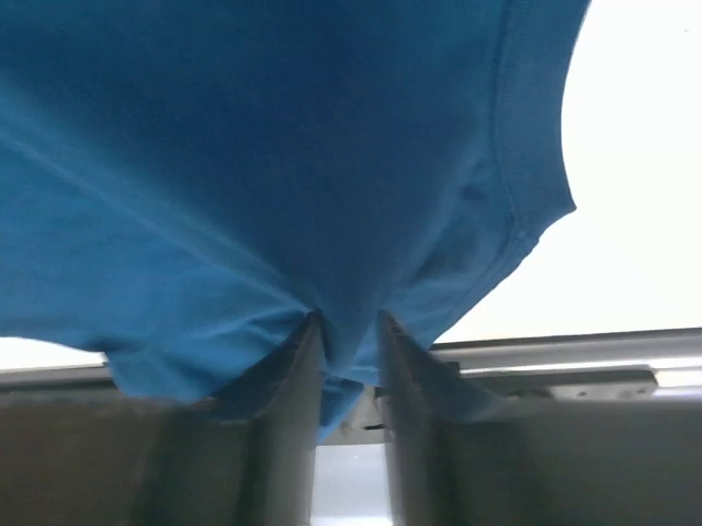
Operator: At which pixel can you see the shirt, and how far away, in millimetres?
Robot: (275, 164), 167 mm
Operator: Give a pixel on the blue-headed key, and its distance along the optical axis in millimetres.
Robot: Can't see any blue-headed key.
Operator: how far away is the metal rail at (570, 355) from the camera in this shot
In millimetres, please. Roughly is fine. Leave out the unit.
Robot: 285
